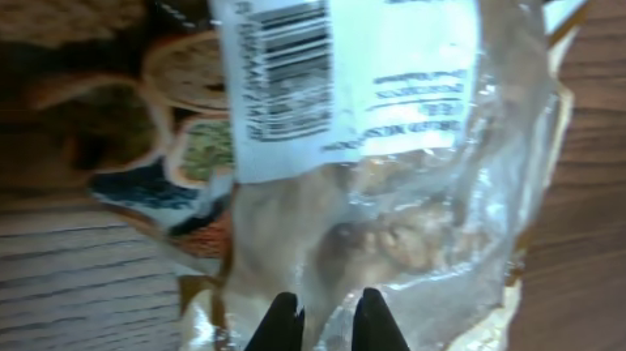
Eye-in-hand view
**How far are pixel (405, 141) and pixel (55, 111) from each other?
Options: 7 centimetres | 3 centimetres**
7 centimetres

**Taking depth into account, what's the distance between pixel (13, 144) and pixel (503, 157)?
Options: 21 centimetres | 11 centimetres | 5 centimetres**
11 centimetres

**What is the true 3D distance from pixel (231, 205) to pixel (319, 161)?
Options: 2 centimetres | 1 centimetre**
2 centimetres

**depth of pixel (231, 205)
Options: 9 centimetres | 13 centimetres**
9 centimetres

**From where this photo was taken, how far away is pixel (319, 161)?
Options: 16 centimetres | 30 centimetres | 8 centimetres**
8 centimetres

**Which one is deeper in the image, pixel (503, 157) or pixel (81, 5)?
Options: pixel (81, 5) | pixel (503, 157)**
pixel (503, 157)

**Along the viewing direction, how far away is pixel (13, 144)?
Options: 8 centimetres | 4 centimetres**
8 centimetres

